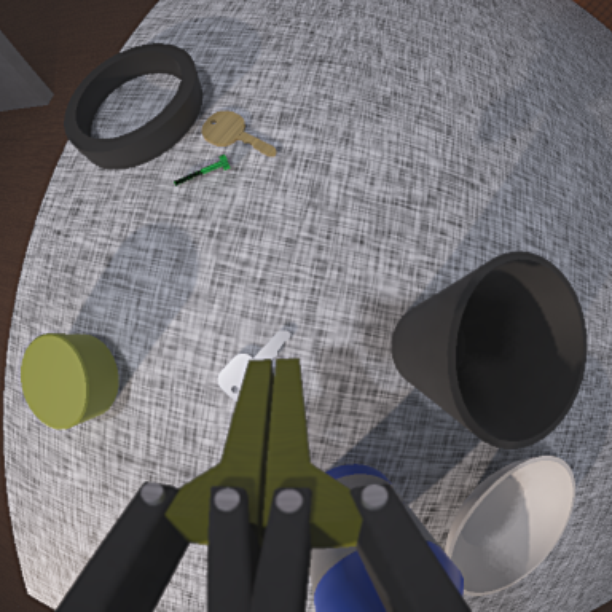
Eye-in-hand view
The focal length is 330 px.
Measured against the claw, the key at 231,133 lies left.
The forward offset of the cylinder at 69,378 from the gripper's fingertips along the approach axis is 24 mm.
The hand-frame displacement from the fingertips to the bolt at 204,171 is 47 mm left, 52 mm up and 114 mm forward.
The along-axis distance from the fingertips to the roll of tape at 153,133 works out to 109 mm.
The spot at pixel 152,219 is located 133 mm from the end effector's fingertips.
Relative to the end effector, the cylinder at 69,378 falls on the left.
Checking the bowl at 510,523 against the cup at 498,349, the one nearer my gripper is the cup.
